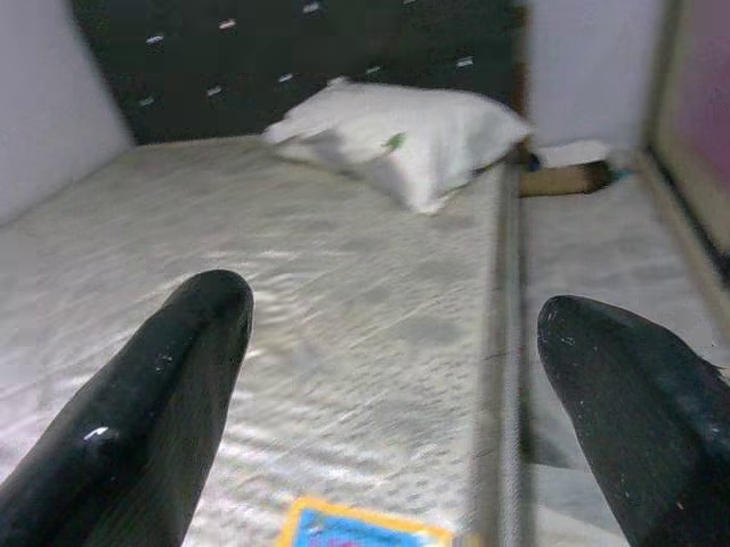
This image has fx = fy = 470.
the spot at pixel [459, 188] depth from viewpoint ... 40 inches
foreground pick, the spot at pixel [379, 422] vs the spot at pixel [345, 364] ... the spot at pixel [379, 422]
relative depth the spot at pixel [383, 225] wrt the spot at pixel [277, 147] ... -14 inches
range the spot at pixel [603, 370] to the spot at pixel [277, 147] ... 51 inches
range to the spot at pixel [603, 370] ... 3 inches
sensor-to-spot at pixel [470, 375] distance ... 23 inches
